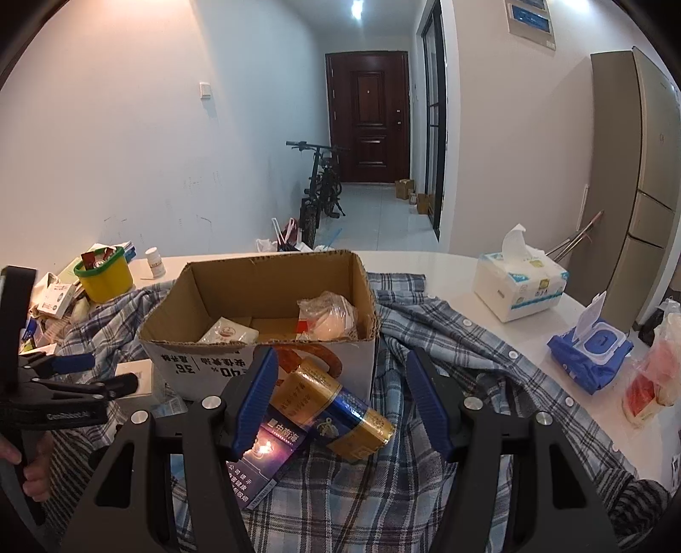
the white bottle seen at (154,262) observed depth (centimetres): 45
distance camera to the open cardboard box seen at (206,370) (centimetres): 20
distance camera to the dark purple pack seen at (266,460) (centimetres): 17
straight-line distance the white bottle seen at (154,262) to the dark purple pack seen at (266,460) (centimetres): 47
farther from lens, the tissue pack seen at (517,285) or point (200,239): point (200,239)
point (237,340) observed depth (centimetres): 26
